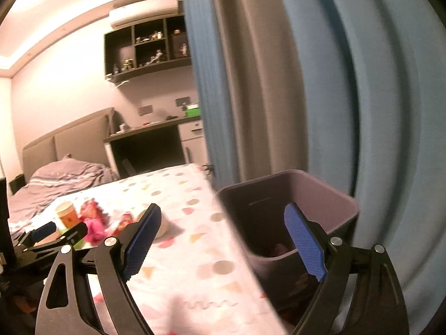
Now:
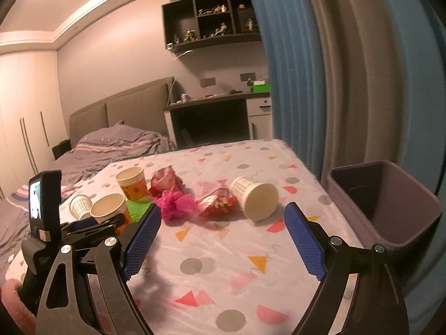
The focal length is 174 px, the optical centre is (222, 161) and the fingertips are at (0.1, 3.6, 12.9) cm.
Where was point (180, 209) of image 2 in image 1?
[96, 234]
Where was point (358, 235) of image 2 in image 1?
[238, 250]
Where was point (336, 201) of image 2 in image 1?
[227, 217]
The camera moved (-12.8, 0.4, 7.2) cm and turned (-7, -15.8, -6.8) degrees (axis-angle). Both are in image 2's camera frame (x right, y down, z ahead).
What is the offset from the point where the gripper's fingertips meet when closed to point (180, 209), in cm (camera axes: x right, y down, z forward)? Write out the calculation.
In image 1: (96, 234)
Lens distortion: too large to triangulate
Depth by eye ≈ 29.4 cm
Right of the camera ≈ -7.4 cm
Down from the camera ≈ 8.6 cm
Offset = (right, down, depth) − fingertips = (-7.4, 8.6, 29.4) − (0.1, 3.6, 12.9) = (-7.5, 5.0, 16.5) cm
Between the fingers? no
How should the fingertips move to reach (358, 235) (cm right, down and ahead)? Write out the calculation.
In image 1: (238, 250)
Lens distortion: too large to triangulate
Depth by eye ≈ 19.4 cm
Right of the camera ≈ 21.7 cm
Down from the camera ≈ 11.9 cm
Offset = (right, down, depth) − fingertips = (21.7, 11.9, 19.4) − (0.1, 3.6, 12.9) = (21.6, 8.3, 6.5) cm
Between the fingers? no
